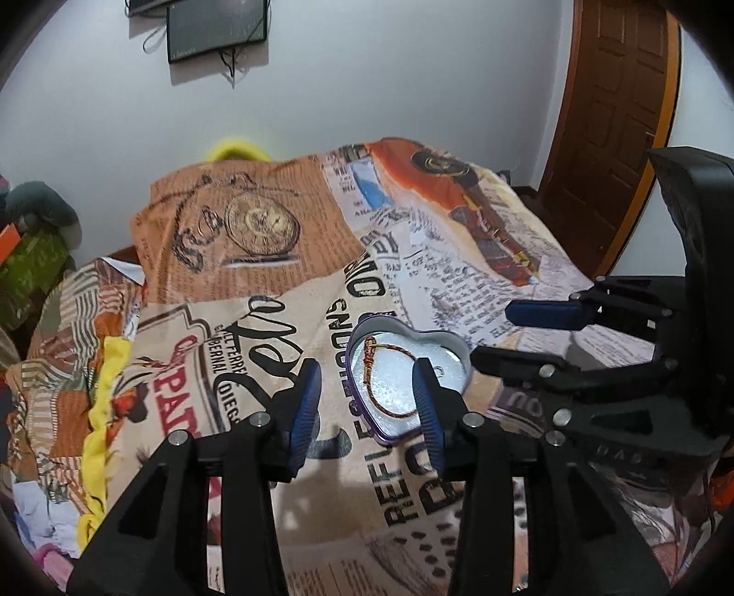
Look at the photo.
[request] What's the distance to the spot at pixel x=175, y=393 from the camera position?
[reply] 19.0cm
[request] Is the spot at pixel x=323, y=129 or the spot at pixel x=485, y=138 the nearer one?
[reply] the spot at pixel x=323, y=129
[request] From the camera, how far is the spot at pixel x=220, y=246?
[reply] 37.3cm
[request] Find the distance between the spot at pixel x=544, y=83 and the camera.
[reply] 121.8cm
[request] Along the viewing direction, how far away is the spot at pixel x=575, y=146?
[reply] 132.6cm
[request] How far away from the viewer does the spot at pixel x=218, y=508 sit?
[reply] 13.7cm
